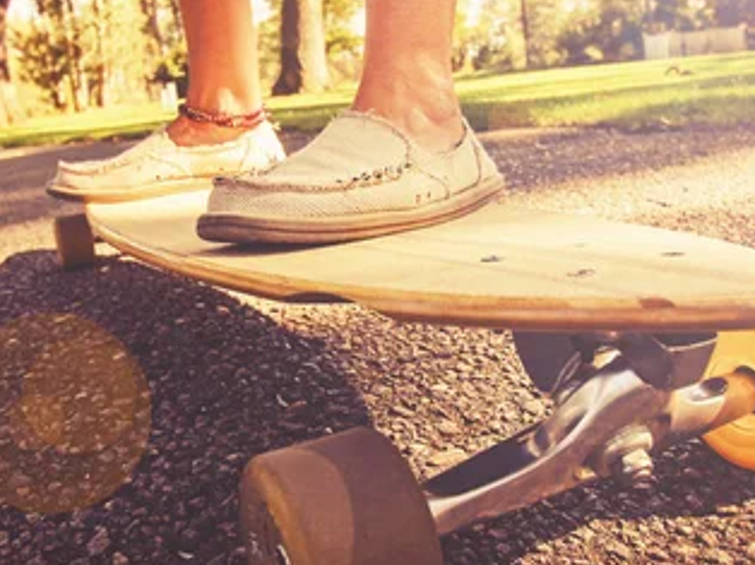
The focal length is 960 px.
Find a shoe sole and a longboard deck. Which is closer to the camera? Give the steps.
Shoe sole: at (342, 222), depth ≈ 62.8 cm
Longboard deck: at (484, 270), depth ≈ 50.5 cm
Depths: 50.5 < 62.8
Closer to the camera: longboard deck
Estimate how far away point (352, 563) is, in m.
0.442
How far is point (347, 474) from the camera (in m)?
0.464
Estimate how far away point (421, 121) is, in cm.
69.0
